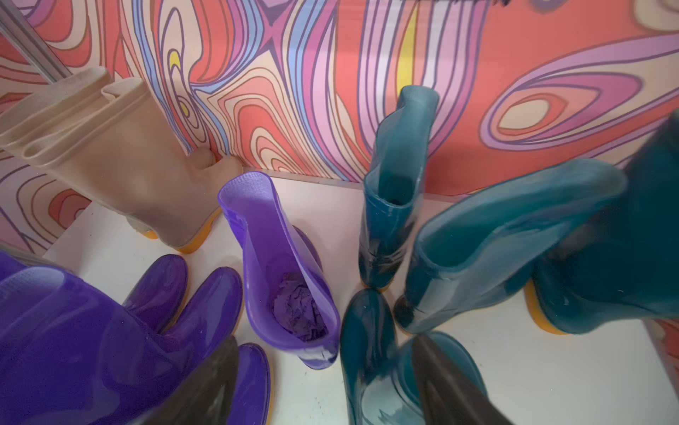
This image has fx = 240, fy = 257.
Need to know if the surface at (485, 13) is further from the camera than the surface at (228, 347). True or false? true
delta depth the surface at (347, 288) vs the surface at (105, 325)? 21.1 centimeters
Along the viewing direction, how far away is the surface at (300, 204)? 54.0 centimeters
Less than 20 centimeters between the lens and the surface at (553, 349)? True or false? false
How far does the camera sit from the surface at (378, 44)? 37.1 centimeters
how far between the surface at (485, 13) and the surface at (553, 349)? 46.0 centimeters
